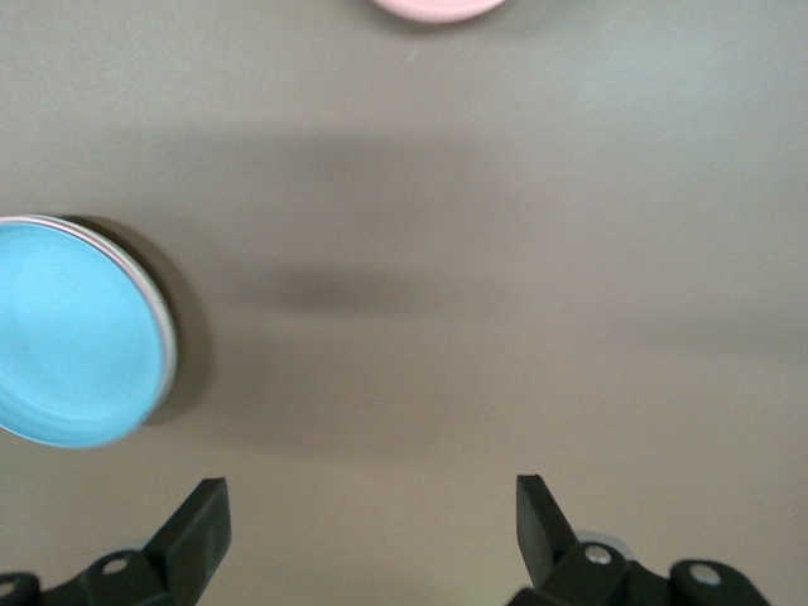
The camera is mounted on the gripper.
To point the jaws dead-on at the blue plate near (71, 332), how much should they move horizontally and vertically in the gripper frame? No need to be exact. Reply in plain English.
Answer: 283 millimeters to the left and 5 millimeters up, roughly.
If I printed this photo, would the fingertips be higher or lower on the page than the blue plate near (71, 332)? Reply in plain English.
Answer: The fingertips are lower in the photo.
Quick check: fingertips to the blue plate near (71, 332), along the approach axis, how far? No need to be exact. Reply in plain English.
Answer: Looks like 268 millimeters.
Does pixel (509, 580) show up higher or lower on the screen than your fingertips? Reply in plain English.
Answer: In the 2D image, pixel (509, 580) appears lower than the fingertips.
